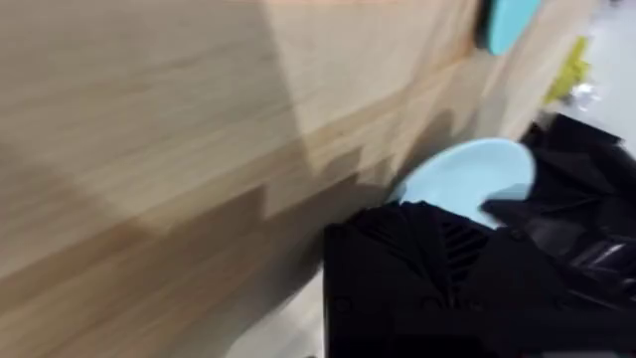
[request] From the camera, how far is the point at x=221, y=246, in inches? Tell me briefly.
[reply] The range from the camera to the point at x=221, y=246 is 4.0in.
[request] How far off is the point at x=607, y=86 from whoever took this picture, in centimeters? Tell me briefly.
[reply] The point at x=607, y=86 is at a depth of 198.8cm.
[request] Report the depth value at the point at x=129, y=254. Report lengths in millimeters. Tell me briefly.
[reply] The point at x=129, y=254 appears at a camera distance of 76mm.
